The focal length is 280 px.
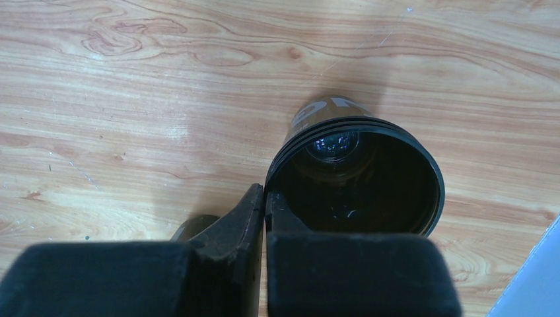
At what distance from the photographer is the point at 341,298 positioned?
3.0 cm

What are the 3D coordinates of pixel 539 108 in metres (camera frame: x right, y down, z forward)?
(0.204, -0.037, 0.218)

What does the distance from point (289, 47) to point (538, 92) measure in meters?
0.191

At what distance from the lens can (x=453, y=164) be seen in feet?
0.799

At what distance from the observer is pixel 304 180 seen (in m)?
0.192

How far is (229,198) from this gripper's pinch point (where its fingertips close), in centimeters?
13.1

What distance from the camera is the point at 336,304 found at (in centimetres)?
3.0

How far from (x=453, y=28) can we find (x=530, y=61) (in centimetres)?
6.4

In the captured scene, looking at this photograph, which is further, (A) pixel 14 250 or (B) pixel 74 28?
(A) pixel 14 250

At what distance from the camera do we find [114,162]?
0.261 metres

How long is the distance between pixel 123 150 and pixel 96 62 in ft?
0.251

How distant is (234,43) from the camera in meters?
0.208

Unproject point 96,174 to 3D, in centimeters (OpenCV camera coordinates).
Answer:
(-17.2, 1.7, 26.8)

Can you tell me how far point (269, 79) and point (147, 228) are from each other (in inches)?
7.95

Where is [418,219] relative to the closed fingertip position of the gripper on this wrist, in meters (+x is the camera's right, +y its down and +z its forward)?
(0.083, 0.016, 0.006)

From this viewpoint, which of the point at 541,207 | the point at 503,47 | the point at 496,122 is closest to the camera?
the point at 503,47

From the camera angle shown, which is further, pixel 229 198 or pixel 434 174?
pixel 229 198

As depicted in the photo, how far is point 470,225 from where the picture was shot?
273mm

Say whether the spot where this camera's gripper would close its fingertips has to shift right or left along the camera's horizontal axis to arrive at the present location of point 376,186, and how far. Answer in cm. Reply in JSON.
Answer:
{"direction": "right", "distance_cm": 7.0}

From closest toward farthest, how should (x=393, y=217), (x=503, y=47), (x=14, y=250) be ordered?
(x=393, y=217), (x=503, y=47), (x=14, y=250)

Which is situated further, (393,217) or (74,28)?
(74,28)

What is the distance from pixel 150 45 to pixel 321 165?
6.15 inches

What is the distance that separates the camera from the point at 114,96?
0.232m

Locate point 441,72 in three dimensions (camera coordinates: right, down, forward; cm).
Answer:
(12.2, -6.3, 21.0)

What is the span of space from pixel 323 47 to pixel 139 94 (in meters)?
0.151

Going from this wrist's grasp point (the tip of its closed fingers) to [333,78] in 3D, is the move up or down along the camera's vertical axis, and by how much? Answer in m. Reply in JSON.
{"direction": "up", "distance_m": 0.078}

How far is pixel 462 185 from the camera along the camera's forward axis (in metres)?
0.253
